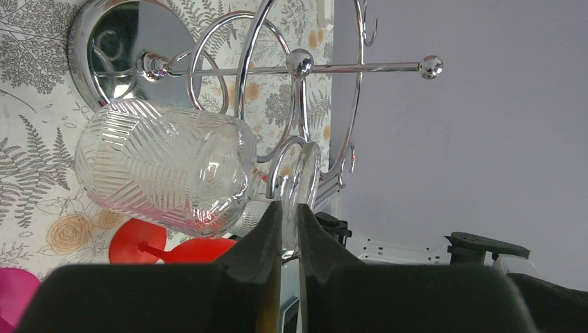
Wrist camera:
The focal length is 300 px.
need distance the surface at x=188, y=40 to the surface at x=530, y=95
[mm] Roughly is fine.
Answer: 704
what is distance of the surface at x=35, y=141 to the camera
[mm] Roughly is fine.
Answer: 263
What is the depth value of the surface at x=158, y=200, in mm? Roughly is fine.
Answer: 144
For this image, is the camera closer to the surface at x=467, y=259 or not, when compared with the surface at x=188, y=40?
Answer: No
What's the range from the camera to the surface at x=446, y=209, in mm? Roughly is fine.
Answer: 799
